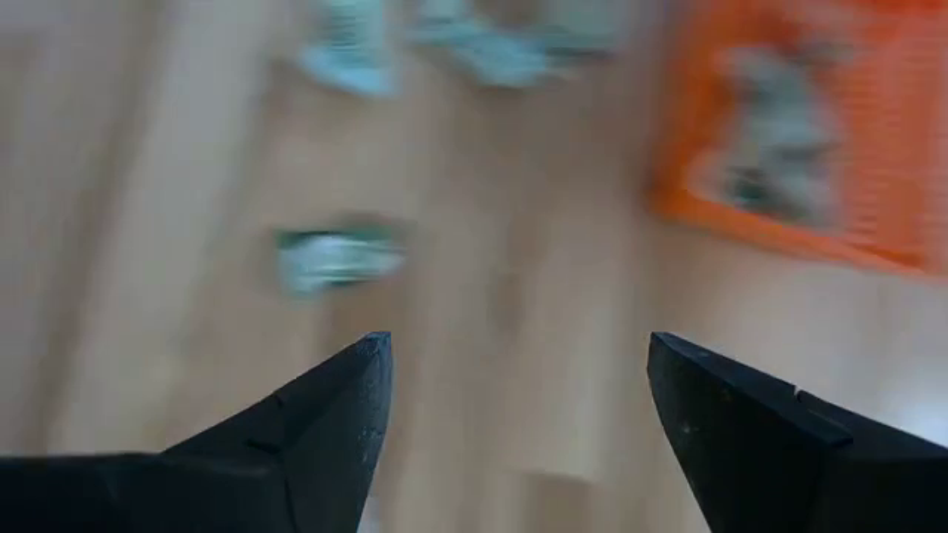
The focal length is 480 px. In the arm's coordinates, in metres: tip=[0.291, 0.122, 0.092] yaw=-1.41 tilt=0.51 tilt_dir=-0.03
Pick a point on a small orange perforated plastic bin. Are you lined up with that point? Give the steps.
Small orange perforated plastic bin: at (883, 89)
Going straight down, the gripper lands at: (478, 343)
Error right in the image ≈ 0.201 m
Error up in the image ≈ 0.125 m
Image right, in the arm's axes = (cos(yaw), sin(yaw)) = (cos(-1.41), sin(-1.41)) = (0.160, -0.987)
Image up, in the arm's axes = (-sin(yaw), cos(yaw)) = (0.987, 0.160)
Move = error right × image right + error up × image up = 0.201 × (0.160, -0.987) + 0.125 × (0.987, 0.160) = (0.156, -0.178) m
Goal = tip + move = (0.291, 0.122) + (0.156, -0.178) = (0.447, -0.056) m
Length of the move = √(0.156² + (-0.178)²) = 0.237 m
Lined up (within 0.02 m)? 0.237 ≥ 0.02, so no
